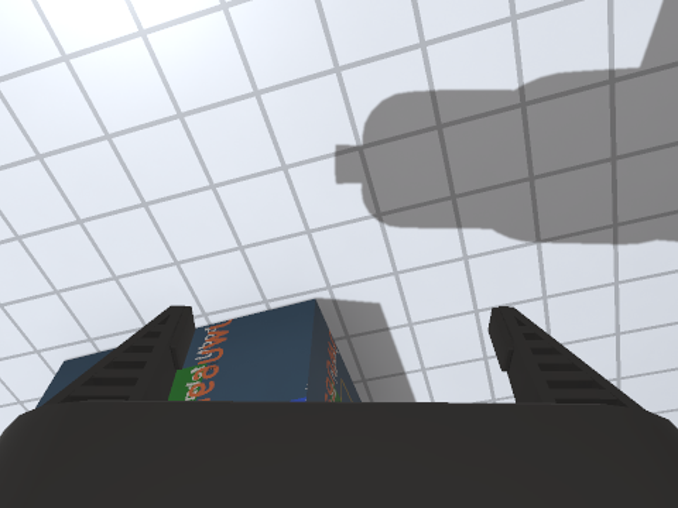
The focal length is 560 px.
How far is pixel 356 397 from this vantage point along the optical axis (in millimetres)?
304

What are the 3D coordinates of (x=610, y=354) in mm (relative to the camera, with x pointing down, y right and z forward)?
(52, 141, 290)

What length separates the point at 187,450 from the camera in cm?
8.1

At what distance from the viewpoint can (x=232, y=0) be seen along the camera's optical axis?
0.200 m

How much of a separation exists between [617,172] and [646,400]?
5.77 inches

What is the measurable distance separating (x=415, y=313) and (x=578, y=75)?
0.129m

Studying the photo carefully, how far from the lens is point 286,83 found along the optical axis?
0.708 feet

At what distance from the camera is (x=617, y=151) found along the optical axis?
228 mm

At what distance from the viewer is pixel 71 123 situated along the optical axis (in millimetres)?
227

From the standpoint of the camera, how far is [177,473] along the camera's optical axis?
7.8 centimetres

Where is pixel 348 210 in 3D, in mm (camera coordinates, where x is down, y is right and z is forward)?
(-19, 4, 246)

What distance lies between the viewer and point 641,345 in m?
0.286

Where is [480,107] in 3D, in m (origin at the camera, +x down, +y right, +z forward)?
(-0.058, 0.056, 0.220)

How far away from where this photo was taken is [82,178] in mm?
240
